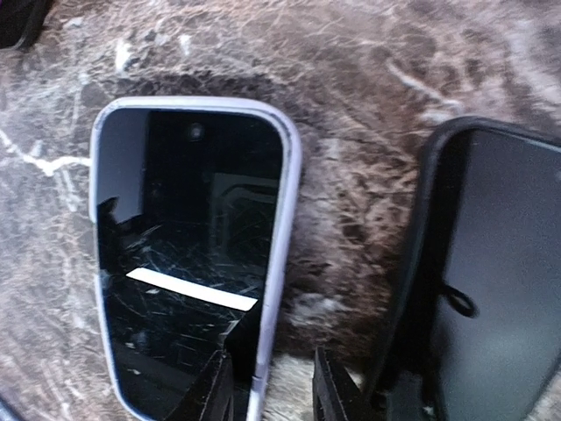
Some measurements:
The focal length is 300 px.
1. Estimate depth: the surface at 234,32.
87 millimeters
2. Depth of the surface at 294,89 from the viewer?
86 millimeters
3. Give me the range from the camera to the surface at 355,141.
85 millimeters
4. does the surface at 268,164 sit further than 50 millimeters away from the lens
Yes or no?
Yes
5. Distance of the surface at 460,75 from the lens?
72 millimeters
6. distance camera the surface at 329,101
84 millimeters
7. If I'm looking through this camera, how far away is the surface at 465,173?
68 millimeters
